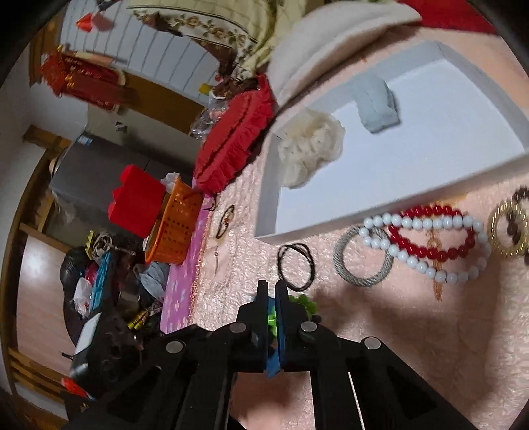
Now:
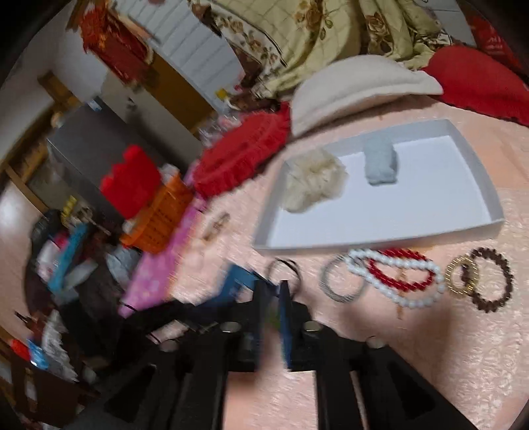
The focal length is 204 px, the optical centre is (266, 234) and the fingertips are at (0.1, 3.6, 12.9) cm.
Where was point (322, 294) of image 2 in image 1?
[340, 279]
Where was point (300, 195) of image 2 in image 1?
[294, 166]
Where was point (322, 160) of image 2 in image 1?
[310, 120]
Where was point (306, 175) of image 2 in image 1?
[297, 142]
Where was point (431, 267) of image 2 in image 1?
[470, 223]
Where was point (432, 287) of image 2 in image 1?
[475, 251]
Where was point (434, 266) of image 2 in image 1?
[473, 221]
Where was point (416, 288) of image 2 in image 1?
[454, 255]
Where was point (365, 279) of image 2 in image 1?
[388, 253]
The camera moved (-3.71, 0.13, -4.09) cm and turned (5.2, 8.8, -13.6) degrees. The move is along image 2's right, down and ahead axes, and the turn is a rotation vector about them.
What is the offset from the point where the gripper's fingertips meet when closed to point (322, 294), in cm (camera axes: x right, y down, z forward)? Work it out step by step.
Same point in image 1: (340, 279)
Lens distortion: small
Without the rotation = (340, 279) rotated by (-5.2, -8.8, 13.6) degrees = (293, 309)
Disparity in x = 293 - 322 = -29 px
Pixels from centre = 293 - 266 = 27 px
Depth = (focal length * move right - pixels from centre * move ahead) / disparity = (204 * (-3.71) - 27 * (-4.09)) / (-29) = (-756.84 - (-110.43)) / (-29) = -646.41 / (-29) = 22.3 cm
Right of the camera ~ 6.5 cm
Down from the camera ~ 6.8 cm
From the fingertips = (right, down, depth) - fingertips = (6.5, 6.8, 22.3) - (0.1, 3.6, 12.9) = (6.4, 3.2, 9.4) cm
Between the fingers? no
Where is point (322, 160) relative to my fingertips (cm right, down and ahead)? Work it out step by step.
Same point in image 1: (310, 120)
Lens distortion: too large to triangulate
Depth by eye ~ 30.5 cm
Right of the camera ~ 9.2 cm
Down from the camera ~ -12.0 cm
From the fingertips = (right, down, depth) - fingertips = (9.2, -12.0, 30.5) - (0.1, 3.6, 12.9) = (9.1, -15.6, 17.6) cm
Between the fingers? no
